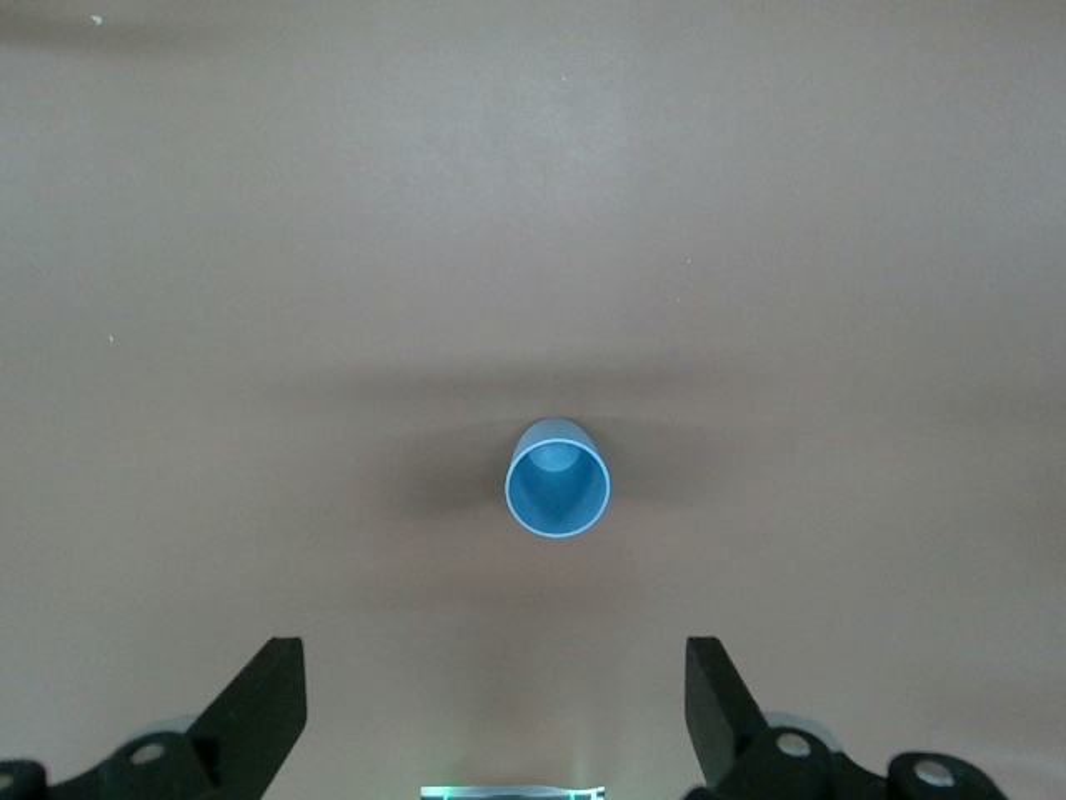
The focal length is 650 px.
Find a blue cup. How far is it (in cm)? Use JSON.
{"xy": [557, 487], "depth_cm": 56.7}
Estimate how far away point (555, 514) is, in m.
0.539
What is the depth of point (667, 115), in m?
0.497
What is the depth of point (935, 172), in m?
0.512
